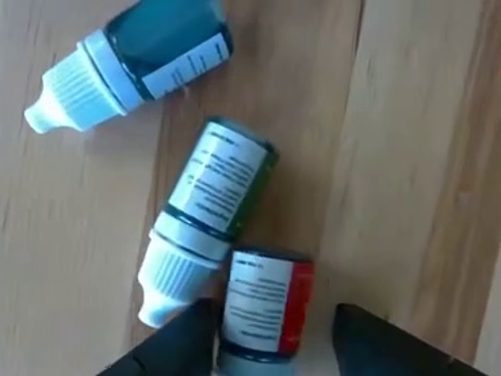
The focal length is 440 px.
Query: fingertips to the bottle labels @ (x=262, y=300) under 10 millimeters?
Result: no
